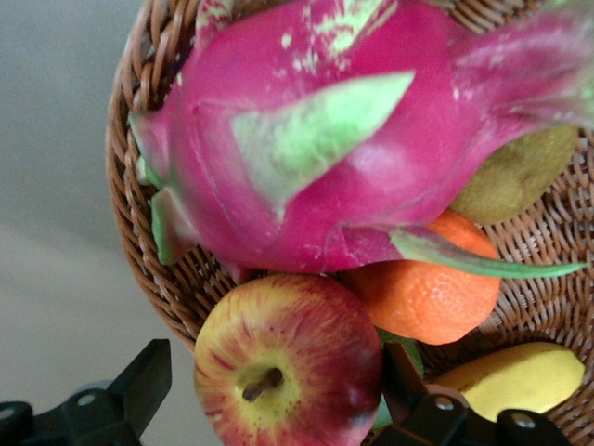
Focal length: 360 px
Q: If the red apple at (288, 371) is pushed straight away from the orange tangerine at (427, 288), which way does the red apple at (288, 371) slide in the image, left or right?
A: Left
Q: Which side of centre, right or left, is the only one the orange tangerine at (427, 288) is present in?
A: Right
